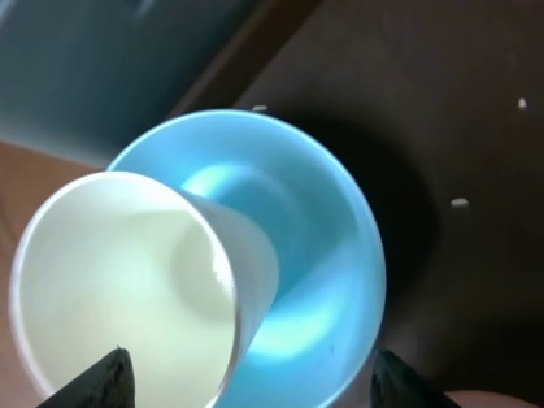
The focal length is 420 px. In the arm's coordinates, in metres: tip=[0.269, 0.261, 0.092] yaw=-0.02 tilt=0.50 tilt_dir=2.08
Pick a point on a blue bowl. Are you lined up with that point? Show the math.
Blue bowl: at (231, 155)
Going straight down, the gripper lands at: (302, 311)
Error right in the picture ≈ -0.028 m
Error up in the picture ≈ 0.066 m
Picture right, in the arm's axes = (cos(yaw), sin(yaw)) = (cos(-0.02), sin(-0.02)) = (1.000, -0.020)
Picture up, in the arm's axes = (-sin(yaw), cos(yaw)) = (0.020, 1.000)
Move = error right × picture right + error up × picture up = -0.028 × (1.000, -0.020) + 0.066 × (0.020, 1.000) = (-0.027, 0.067) m
New position = tip + move = (0.269, 0.261) + (-0.027, 0.067) = (0.242, 0.328) m
Length of the move = √((-0.027)² + 0.067²) = 0.072 m
Lined up (within 0.02 m)? 0.072 ≥ 0.02, so no
